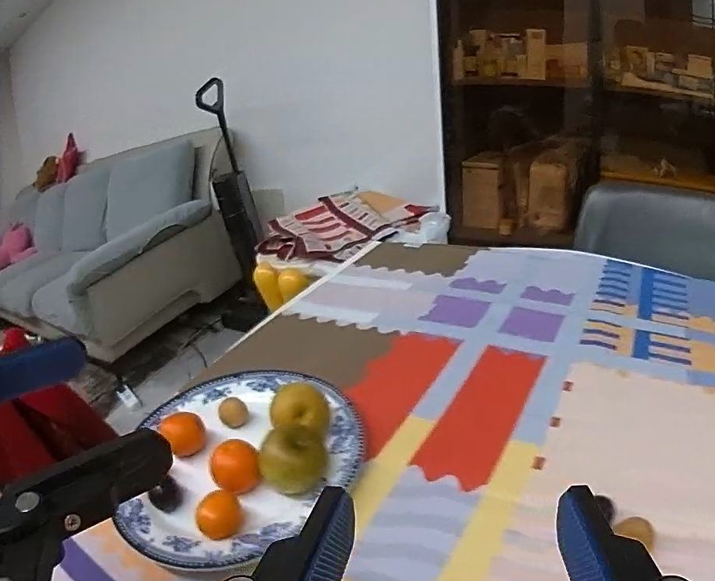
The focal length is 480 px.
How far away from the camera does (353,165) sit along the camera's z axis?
184.0 cm

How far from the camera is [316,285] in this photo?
649 millimetres

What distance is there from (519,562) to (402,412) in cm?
16.9

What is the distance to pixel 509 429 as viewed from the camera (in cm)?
34.3

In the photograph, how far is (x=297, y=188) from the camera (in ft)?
6.66

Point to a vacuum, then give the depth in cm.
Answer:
(231,175), 190.8 cm

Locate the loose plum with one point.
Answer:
(603, 505)

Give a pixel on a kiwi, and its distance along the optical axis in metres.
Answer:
(231, 411), 0.387 metres

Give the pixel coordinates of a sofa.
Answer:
(107, 237)

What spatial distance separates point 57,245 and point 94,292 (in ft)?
5.43

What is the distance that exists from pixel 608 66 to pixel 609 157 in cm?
25.1

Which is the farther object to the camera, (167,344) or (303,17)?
(167,344)

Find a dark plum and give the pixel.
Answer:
(167, 495)

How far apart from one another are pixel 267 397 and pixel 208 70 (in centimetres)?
207.3

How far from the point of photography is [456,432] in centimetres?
35.0

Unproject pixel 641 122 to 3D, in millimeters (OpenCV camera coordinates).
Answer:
(715, -481, 1053)

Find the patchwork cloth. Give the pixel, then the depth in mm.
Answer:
(642, 423), 318 mm

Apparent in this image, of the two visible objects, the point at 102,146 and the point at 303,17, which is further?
the point at 102,146

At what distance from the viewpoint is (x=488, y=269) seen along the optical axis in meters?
0.62

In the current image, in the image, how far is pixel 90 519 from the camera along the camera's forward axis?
0.09 meters

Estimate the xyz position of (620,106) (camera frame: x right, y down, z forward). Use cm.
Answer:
(65.3, -51.6, 106.0)

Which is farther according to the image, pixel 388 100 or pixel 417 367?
pixel 388 100

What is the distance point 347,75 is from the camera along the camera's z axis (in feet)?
5.55
